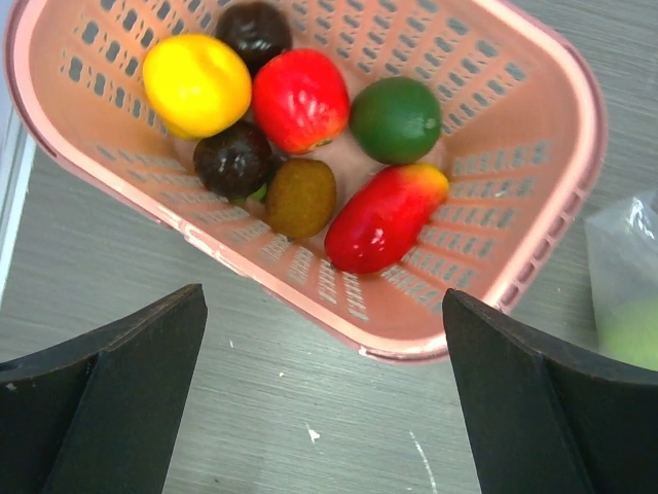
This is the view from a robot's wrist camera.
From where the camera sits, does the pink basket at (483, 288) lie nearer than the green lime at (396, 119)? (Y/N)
Y
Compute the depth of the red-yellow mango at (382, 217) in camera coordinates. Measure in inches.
Looks like 12.7 in.
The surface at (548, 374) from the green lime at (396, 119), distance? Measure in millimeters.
~247 mm
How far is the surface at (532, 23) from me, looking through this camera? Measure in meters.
Somewhere near 0.212 m.
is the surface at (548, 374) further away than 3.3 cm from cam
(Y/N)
Y
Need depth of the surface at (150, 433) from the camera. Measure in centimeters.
It's roughly 10.3 cm from the lens.
